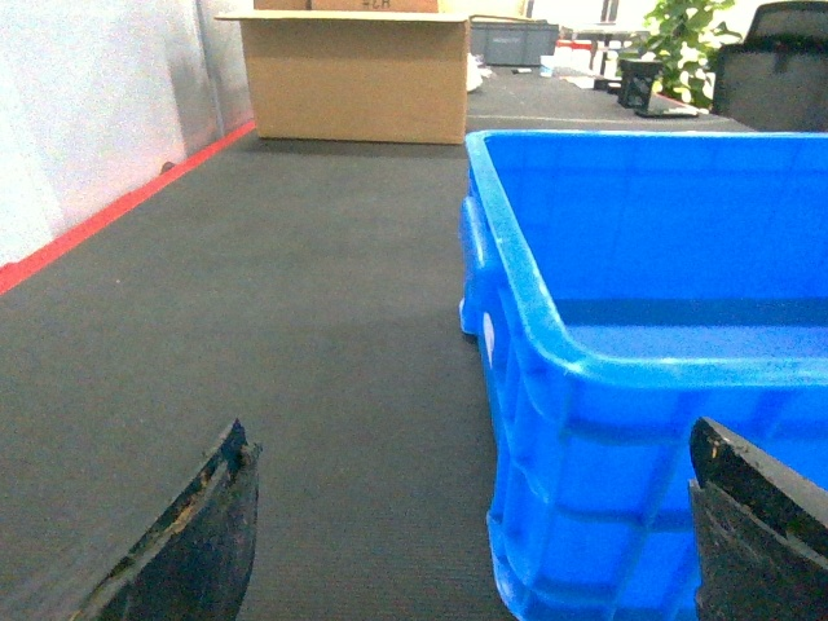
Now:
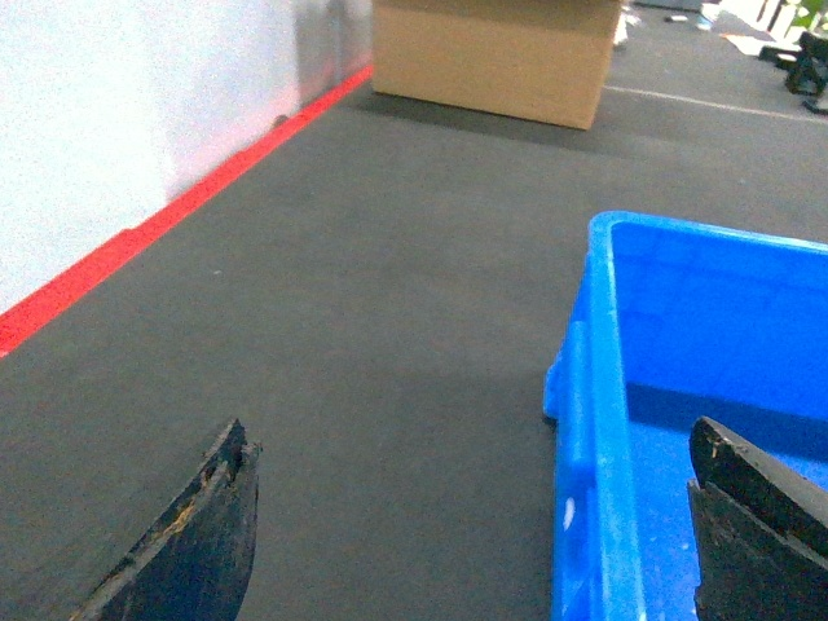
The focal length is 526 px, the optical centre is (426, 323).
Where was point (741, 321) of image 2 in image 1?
[611, 213]
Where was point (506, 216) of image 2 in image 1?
[400, 209]
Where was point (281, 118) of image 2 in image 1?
[168, 165]
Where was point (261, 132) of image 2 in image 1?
[149, 176]
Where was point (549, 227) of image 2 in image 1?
[440, 212]
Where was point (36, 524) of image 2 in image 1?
out of view
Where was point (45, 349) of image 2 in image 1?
out of view
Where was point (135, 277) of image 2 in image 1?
[25, 296]
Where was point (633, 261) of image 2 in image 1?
[510, 171]
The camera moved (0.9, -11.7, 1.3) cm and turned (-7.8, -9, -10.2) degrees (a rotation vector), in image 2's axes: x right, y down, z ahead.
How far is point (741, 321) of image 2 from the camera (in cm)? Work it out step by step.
Same point in image 1: (611, 213)
Lens distortion: small
Without the rotation = (611, 213) rotated by (7.8, 9, 10.2) degrees = (745, 171)
Shift in y = 171 − 321 = -150 px
Pixels from centre = 171 − 323 = -152 px
Depth = (focal length × move down − pixels from centre × move ahead) ÷ shift = (526 × (-11.7) − (-152) × 1.3) ÷ (-150) = (-6154.2 − (-197.6)) ÷ (-150) = -5956.6 ÷ (-150) = 39.7 cm
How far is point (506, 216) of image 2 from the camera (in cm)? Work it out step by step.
Same point in image 1: (400, 209)
Lens distortion: small
Without the rotation = (400, 209) rotated by (7.8, 9, 10.2) degrees = (511, 135)
Shift in y = 135 − 216 = -81 px
Pixels from centre = 135 − 323 = -188 px
Depth = (focal length × move down − pixels from centre × move ahead) ÷ shift = (526 × (-11.7) − (-188) × 1.3) ÷ (-81) = (-6154.2 − (-244.4)) ÷ (-81) = -5909.8 ÷ (-81) = 73.0 cm
